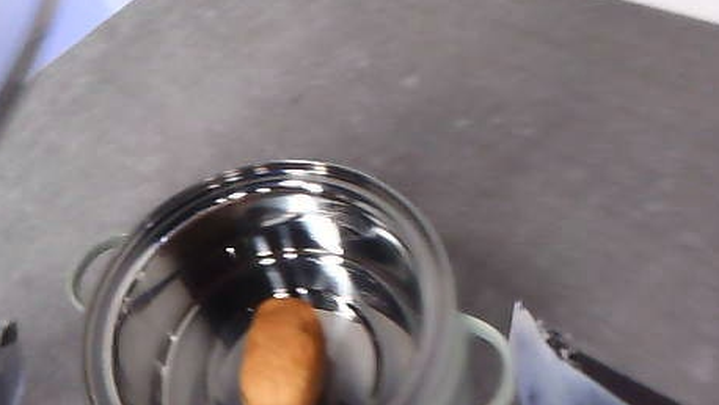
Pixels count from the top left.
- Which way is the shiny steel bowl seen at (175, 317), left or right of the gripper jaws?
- Left.
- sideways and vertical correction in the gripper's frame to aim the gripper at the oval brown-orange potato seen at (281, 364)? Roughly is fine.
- Right: 1 centimeter, down: 18 centimeters.
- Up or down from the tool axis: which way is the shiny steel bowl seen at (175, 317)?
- You'd move down.
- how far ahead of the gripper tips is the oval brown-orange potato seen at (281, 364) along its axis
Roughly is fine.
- 26 centimeters.
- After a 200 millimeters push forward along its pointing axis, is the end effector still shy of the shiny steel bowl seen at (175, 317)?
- Yes.
